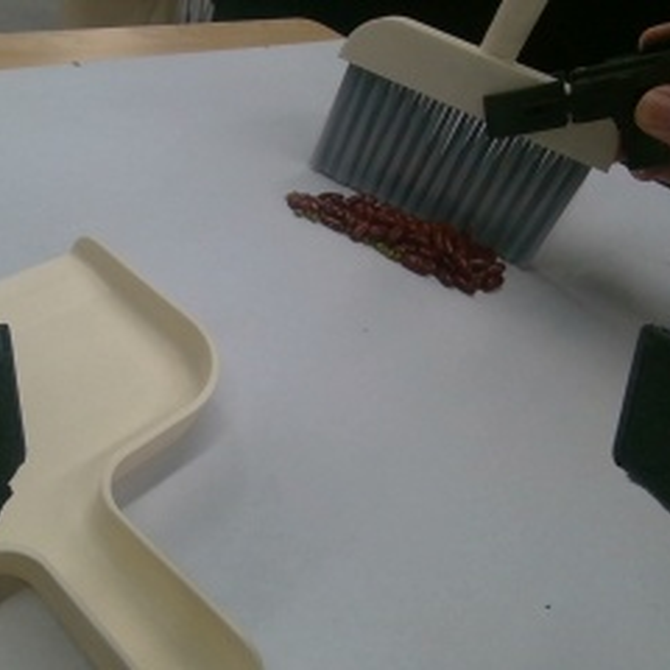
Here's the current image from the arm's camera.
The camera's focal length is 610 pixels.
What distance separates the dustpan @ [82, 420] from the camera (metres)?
0.21 metres or so.

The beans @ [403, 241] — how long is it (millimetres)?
Approximately 115 millimetres.

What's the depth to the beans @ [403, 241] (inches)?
Roughly 14 inches.

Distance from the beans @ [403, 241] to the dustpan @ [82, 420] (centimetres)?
Best guess: 21 centimetres.

